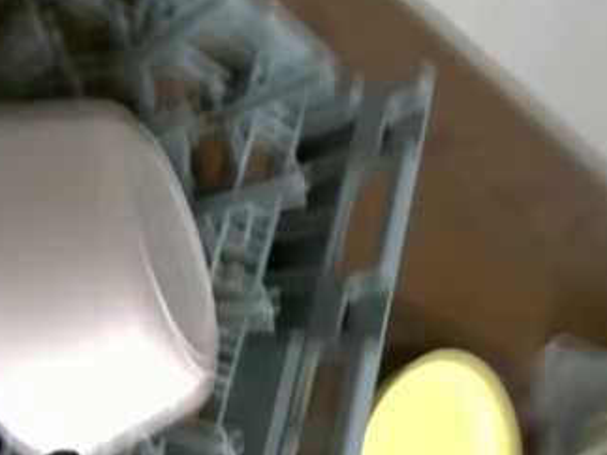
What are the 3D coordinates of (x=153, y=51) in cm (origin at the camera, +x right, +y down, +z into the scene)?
(-7.2, -8.4, 30.4)

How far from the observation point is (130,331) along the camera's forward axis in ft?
0.552

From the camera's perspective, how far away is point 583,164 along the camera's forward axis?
648mm

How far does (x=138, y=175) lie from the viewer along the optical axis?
179 mm

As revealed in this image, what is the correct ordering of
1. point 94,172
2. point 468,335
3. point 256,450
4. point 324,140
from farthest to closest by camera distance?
point 468,335, point 324,140, point 256,450, point 94,172

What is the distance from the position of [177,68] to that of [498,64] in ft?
1.045

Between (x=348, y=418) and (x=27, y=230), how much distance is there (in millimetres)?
147

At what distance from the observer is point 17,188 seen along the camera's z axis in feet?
0.537

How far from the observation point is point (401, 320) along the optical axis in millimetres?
422

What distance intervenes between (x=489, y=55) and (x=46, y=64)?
37.1 cm

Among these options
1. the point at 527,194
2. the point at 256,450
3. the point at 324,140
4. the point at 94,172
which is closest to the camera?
the point at 94,172

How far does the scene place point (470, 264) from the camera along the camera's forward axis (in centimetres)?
48.8

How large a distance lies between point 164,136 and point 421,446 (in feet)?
0.896

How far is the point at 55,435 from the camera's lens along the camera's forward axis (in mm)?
168

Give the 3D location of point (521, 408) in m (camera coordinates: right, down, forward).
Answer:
(0.186, 0.154, 0.500)

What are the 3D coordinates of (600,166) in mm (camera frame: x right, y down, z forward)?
(330, -68, 664)

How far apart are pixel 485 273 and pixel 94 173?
39.5cm

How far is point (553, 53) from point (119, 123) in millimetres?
423

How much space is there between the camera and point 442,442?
1.418ft

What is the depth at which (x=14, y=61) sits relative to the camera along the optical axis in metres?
0.260

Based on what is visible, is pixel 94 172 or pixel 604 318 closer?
pixel 94 172

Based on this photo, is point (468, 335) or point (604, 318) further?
point (604, 318)

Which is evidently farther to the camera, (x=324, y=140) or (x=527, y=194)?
(x=527, y=194)
